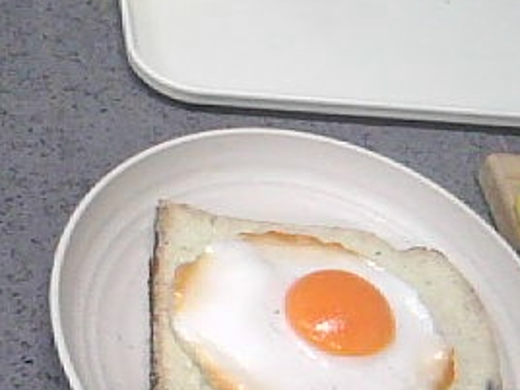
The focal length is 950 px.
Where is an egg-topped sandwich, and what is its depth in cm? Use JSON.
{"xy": [311, 344], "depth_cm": 34.2}
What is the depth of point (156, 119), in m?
0.444
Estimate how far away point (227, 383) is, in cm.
32.7
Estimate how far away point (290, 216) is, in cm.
41.0
